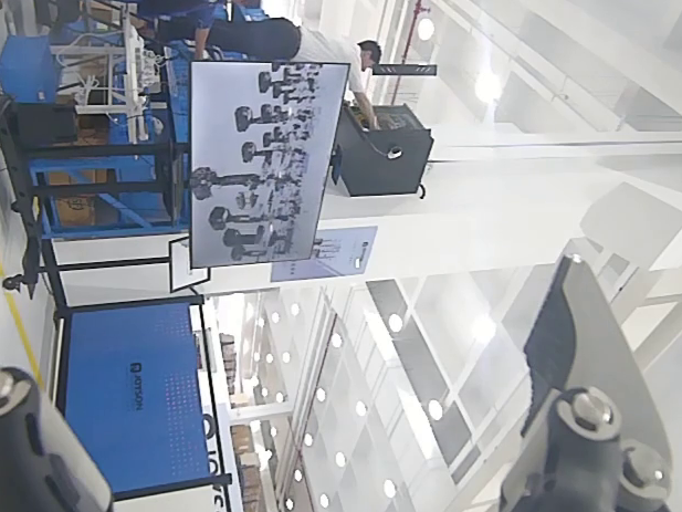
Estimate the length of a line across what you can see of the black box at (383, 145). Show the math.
Physical size ≈ 70.4 cm
Edge pixels: (383, 106), (385, 194)
Size in the image = sqrt((385 - 383)^2 + (194 - 106)^2) = 88 px
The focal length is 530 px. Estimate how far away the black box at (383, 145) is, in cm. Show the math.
Distance = focal length * physical size / size in the image = 530 * 70.4 / 88 = 424.0 cm
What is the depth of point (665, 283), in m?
5.638
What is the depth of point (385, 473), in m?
7.296
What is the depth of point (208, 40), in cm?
392.3
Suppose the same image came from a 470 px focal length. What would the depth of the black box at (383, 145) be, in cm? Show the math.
Distance = focal length * physical size / size in the image = 470 * 70.4 / 88 = 376.0 cm
